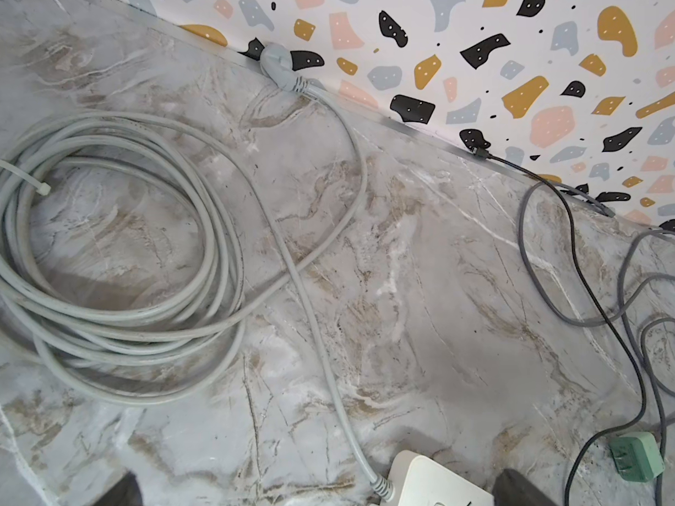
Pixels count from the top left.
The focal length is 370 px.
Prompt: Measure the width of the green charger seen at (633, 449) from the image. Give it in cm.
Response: 4.8 centimetres

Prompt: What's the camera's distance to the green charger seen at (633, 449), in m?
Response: 0.402 metres

